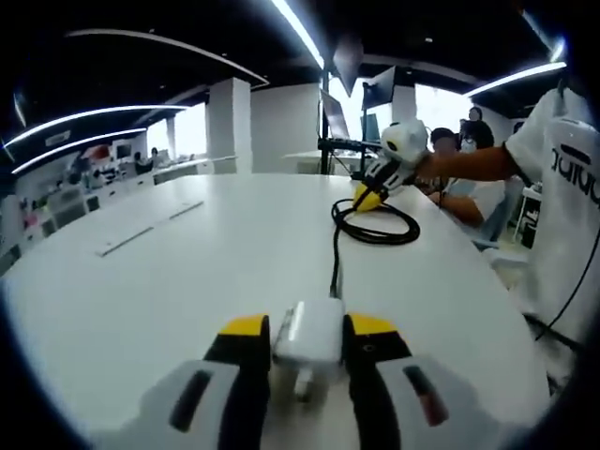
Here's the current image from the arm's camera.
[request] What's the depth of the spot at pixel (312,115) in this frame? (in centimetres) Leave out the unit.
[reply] 426.0
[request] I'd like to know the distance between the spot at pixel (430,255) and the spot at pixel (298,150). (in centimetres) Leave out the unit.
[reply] 481.8
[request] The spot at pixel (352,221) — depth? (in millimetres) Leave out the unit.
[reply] 329
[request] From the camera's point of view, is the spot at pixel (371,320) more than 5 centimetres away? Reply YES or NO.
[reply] YES
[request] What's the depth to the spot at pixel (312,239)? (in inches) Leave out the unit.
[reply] 10.7
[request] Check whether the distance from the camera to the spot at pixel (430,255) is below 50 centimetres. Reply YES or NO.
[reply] YES
